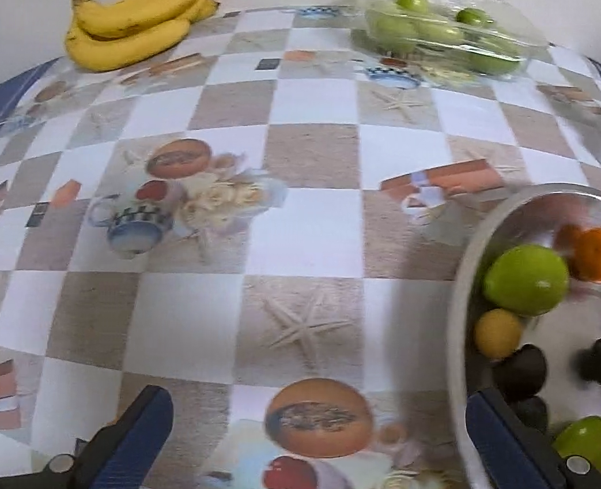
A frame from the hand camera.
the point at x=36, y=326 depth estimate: 18.7 centimeters
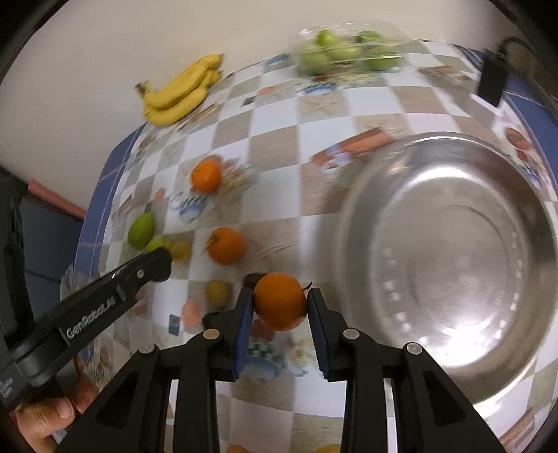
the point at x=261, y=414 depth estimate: 15.2 centimeters
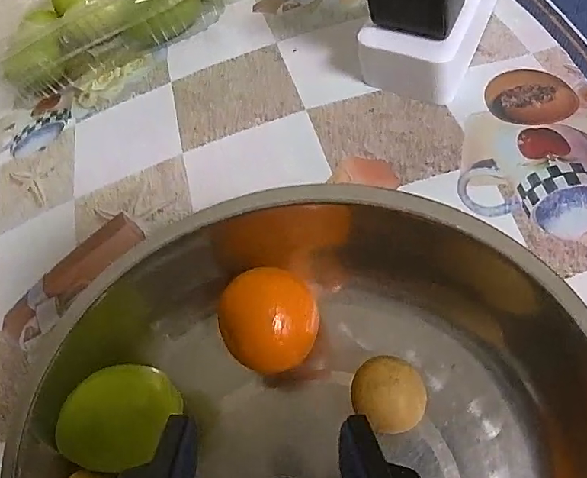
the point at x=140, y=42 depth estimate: 27.5 centimeters
